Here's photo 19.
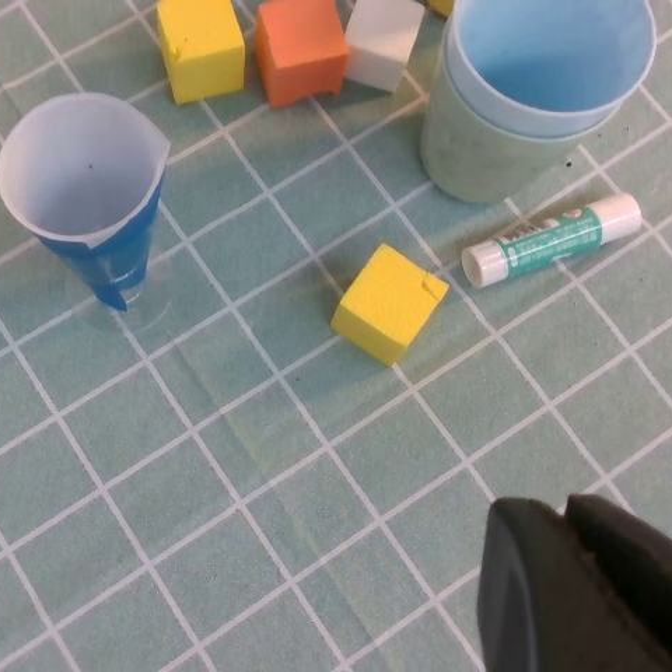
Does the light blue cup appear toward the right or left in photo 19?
left
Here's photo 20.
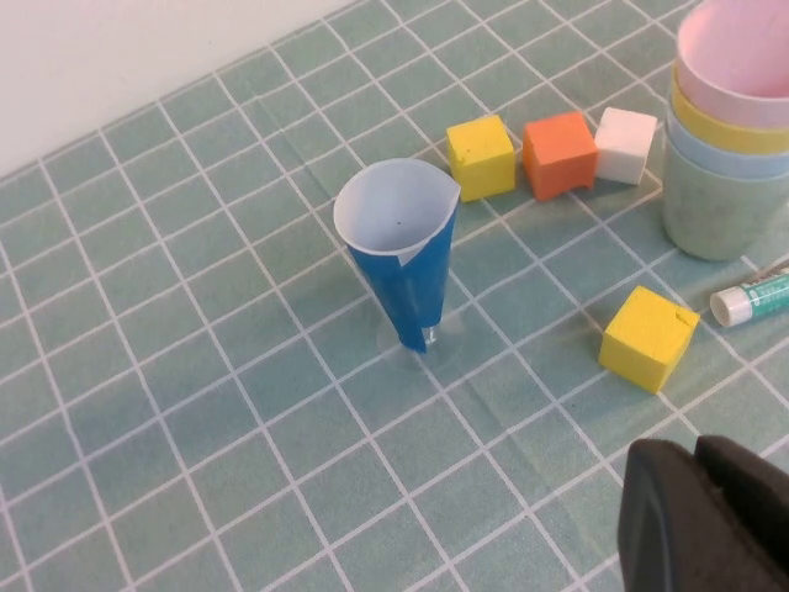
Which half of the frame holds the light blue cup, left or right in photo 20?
right
